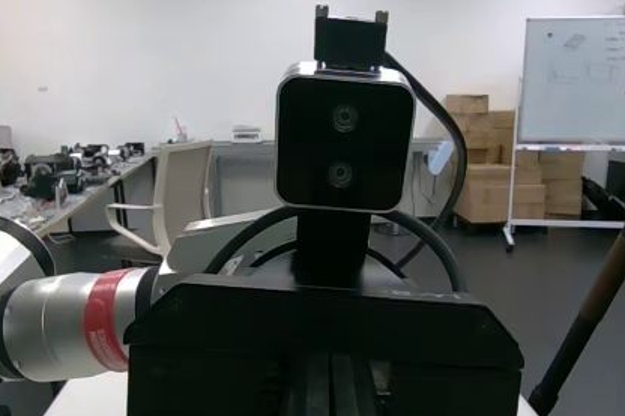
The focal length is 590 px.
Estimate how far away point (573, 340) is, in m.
1.11
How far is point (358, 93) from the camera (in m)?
0.17
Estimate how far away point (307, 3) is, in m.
4.77
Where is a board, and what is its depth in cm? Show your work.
Location: (583, 77)
Opposite edges: (580, 18), (580, 143)
Span in the image = 143 − 18 = 125 px
True span ≈ 88.8 cm
Distance from the camera = focal length × true span / span in the image = 590 × 88.8 / 125 = 419.1 cm
